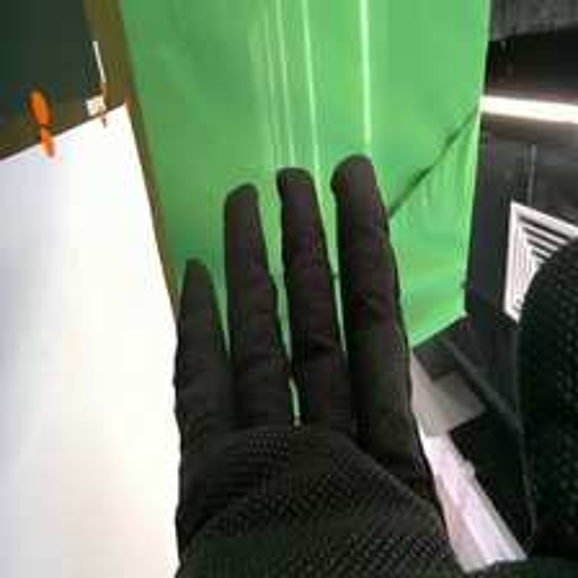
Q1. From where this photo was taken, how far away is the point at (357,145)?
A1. Approximately 54.3 centimeters.

